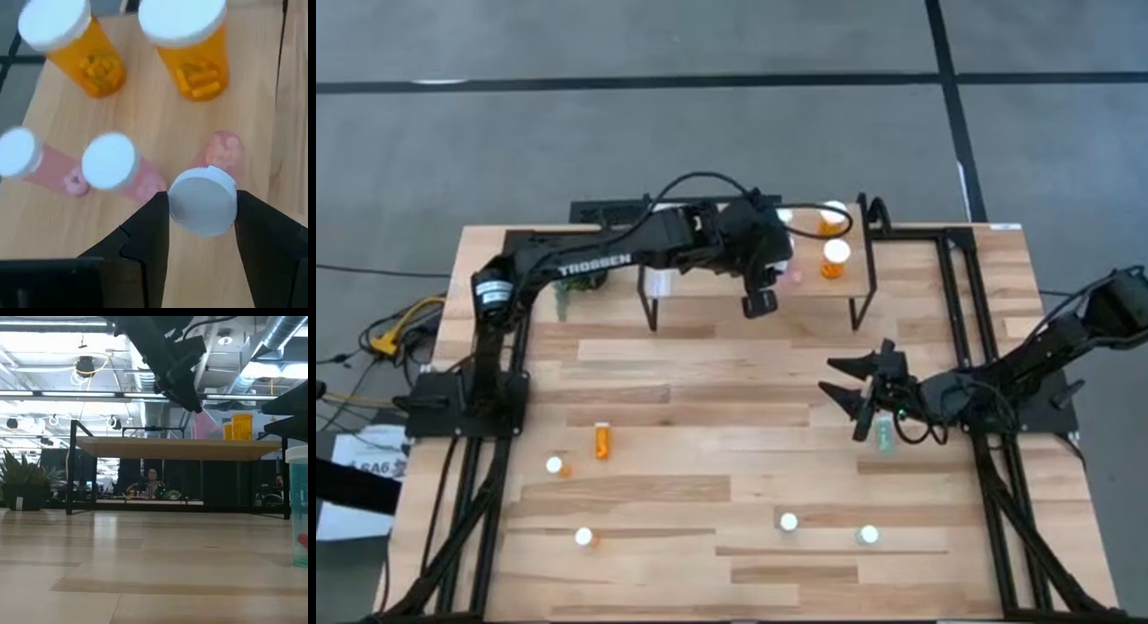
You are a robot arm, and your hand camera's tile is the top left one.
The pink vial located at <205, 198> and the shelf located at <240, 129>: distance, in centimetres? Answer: 9.3
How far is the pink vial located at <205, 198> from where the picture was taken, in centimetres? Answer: 9.6
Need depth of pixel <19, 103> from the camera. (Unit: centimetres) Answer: 163.9
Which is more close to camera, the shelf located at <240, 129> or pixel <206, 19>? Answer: pixel <206, 19>
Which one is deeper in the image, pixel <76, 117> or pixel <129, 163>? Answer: pixel <76, 117>
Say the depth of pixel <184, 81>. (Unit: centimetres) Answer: 17.4
